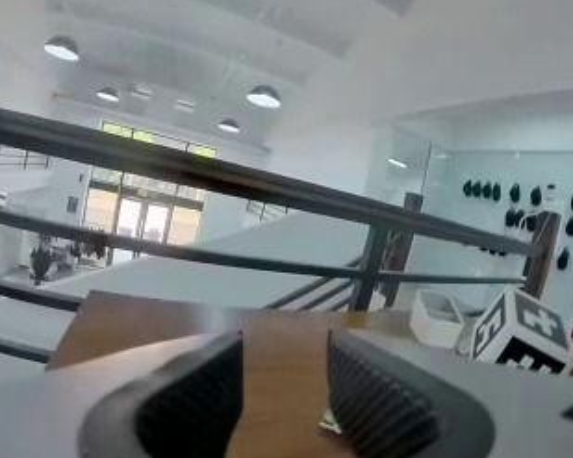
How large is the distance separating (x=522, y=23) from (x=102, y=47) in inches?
263.86

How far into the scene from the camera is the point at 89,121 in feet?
17.429

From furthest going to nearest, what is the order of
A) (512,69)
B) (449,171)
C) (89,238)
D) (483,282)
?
(449,171), (512,69), (483,282), (89,238)

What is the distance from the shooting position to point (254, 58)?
4913mm

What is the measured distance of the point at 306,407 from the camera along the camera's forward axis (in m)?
0.330

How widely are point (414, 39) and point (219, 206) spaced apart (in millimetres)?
5350

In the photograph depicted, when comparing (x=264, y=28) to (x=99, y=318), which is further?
(x=264, y=28)

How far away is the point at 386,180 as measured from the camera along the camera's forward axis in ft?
14.235

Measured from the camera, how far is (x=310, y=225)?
8.328ft

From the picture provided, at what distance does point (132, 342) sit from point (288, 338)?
10.21 inches

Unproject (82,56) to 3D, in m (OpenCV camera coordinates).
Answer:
(-4.298, -3.489, 4.376)

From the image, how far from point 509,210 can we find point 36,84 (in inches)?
369.91

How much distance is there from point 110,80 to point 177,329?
6622 millimetres

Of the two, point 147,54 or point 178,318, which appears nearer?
point 178,318

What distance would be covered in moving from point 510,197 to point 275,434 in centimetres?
456.3

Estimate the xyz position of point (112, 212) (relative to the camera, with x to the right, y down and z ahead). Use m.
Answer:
(-4.397, -0.340, 6.390)

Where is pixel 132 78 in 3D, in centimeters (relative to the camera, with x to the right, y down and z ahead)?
(-329.6, -312.6, 496.0)

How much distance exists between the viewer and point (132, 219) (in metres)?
6.421

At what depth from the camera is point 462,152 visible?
4.169 meters

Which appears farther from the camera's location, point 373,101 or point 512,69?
point 373,101

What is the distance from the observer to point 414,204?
2810 millimetres

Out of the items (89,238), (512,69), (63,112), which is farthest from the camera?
(63,112)

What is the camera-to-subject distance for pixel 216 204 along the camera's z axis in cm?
666.8
